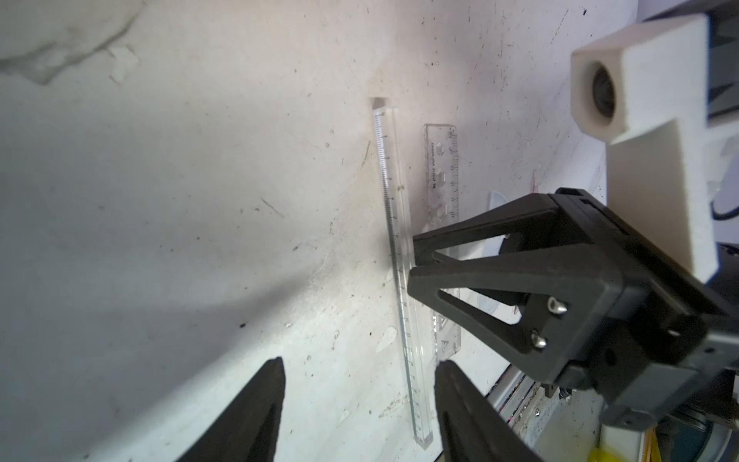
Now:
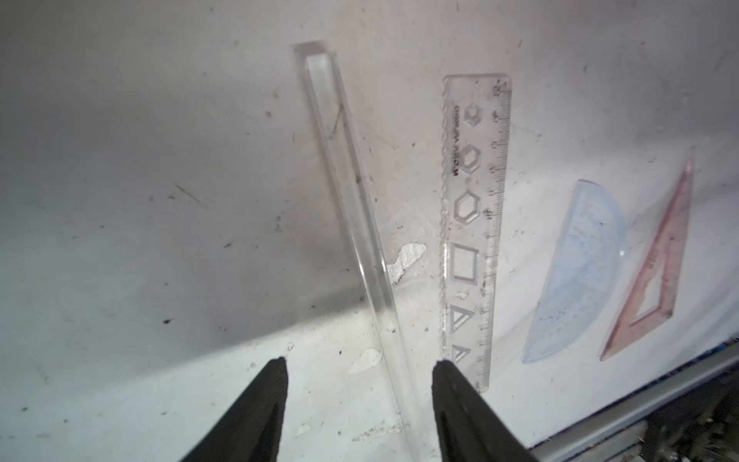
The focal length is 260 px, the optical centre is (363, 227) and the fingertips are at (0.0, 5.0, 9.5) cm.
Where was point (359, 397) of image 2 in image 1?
[383, 373]
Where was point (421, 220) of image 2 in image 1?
[417, 219]
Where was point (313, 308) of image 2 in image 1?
[352, 297]
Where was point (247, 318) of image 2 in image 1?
[306, 312]
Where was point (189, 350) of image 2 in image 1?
[259, 351]
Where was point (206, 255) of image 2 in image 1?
[278, 258]
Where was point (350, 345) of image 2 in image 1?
[376, 326]
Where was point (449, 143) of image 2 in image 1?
[430, 167]
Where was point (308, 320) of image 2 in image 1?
[349, 308]
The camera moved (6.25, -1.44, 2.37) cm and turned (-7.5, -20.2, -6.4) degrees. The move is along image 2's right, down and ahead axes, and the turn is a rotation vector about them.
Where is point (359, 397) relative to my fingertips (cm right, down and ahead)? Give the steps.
In image 1: (383, 373)
Lens distortion: small
With the camera's turn undone = (383, 373) rotated by (7.5, 20.2, 6.4) degrees = (462, 347)
Shift in x = 462 - 359 = 103 px
Pixels from centre = 462 - 363 = 99 px
Depth = (focal length * move right - pixels from centre * move ahead) / shift = (260 * 6.25 - 99 * 2.37) / 103 = (1625 - 234.63) / 103 = 1390.37 / 103 = 13.5 cm
Right of the camera ≈ -0.2 cm
Down from the camera ≈ 8.3 cm
Offset = (right, down, depth) - fingertips = (-0.2, 8.3, 13.5) - (0.0, 5.0, 9.5) = (-0.2, 3.3, 4.0) cm
Is that point where the fingertips would close? no
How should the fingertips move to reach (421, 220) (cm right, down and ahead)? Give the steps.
In image 1: (417, 219)
Lens distortion: small
With the camera's turn undone = (417, 219) rotated by (7.5, 20.2, 6.4) degrees = (529, 193)
Shift in x = 529 - 421 = 108 px
Pixels from centre = 529 - 363 = 166 px
Depth = (focal length * move right - pixels from centre * move ahead) / shift = (260 * 6.25 - 166 * 2.37) / 108 = (1625 - 393.42) / 108 = 1231.58 / 108 = 11.4 cm
Right of the camera = (x - centre x) * depth / focal length = (421 - 363) * 11.4 / 260 = 2.5 cm
Down from the camera = (y - centre y) * depth / focal length = (220 - 227) * 11.4 / 260 = -0.3 cm
Offset = (right, down, depth) - fingertips = (2.5, -0.3, 11.4) - (0.0, 5.0, 9.5) = (2.5, -5.3, 1.9) cm
Is that point where the fingertips would close? no
